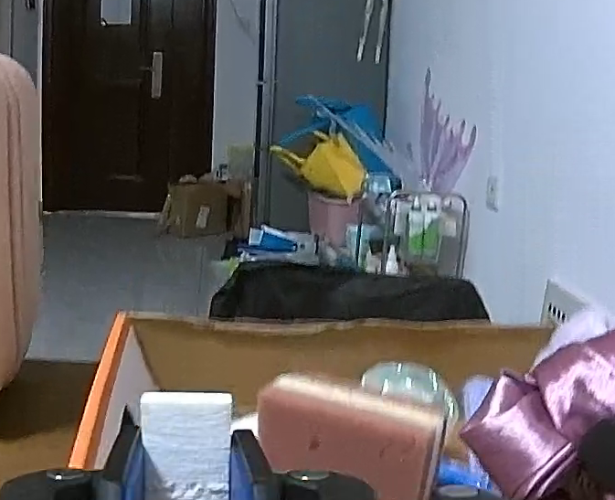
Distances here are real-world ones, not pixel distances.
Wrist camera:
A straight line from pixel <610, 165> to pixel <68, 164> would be 3.96 meters long.
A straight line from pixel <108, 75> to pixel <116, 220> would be 1.00 meters long.
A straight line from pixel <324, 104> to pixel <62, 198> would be 2.60 meters long.
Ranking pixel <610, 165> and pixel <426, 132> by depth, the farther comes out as pixel <426, 132>.
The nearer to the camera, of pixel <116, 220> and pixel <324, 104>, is pixel <324, 104>.
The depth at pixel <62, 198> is 4.54 meters.
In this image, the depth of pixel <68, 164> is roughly 4.49 meters.
